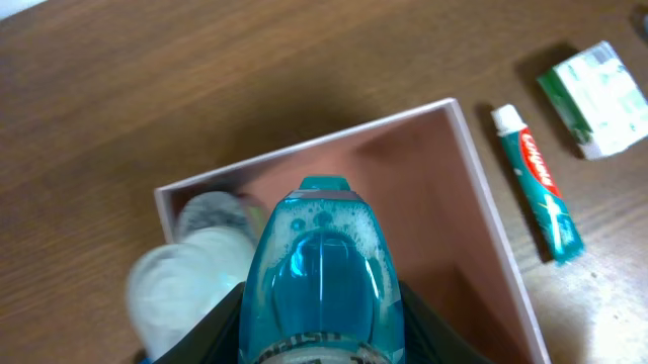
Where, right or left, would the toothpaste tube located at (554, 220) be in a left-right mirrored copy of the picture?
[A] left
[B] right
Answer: A
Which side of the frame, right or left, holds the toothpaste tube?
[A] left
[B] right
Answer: B
